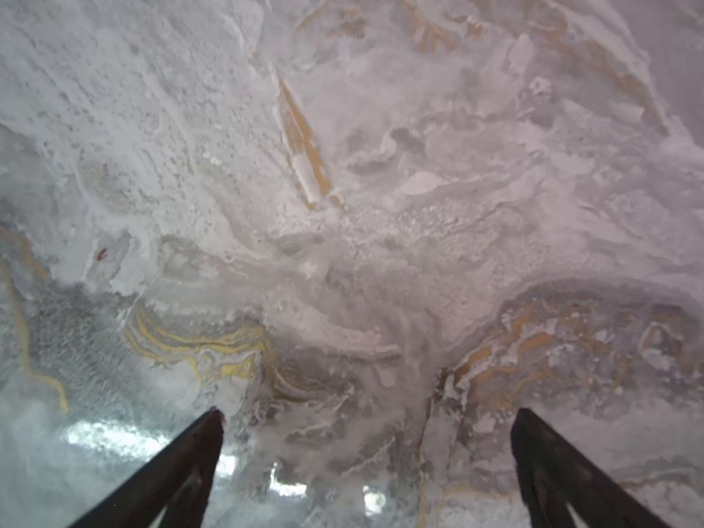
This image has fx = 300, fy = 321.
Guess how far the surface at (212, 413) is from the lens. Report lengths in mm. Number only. 97
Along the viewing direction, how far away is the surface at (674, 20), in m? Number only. 0.12
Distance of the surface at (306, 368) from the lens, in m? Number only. 0.12
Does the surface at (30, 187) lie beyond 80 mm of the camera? Yep.
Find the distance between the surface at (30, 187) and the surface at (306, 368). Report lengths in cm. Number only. 13
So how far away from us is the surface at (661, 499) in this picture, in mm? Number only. 112
